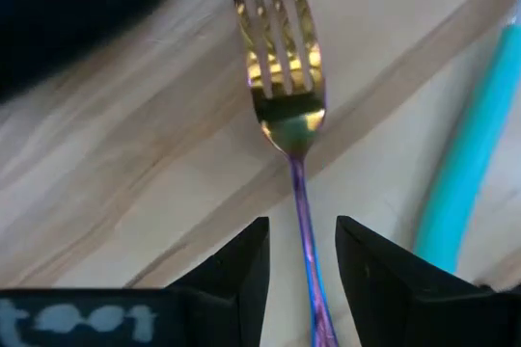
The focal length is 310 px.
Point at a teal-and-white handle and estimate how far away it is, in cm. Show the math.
Pixel: (446, 215)
Opposite edges: (456, 137), (493, 150)
Span in pixels = √((493 - 456)² + (150 - 137)²) = 39 px
Real span ≈ 1.8 cm
Depth = focal length · real span / span in pixels = 310 · 1.8 / 39 = 14.3 cm
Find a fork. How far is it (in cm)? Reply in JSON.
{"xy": [283, 54], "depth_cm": 11.7}
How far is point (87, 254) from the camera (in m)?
0.143
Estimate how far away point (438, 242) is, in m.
0.160
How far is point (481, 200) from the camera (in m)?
0.173
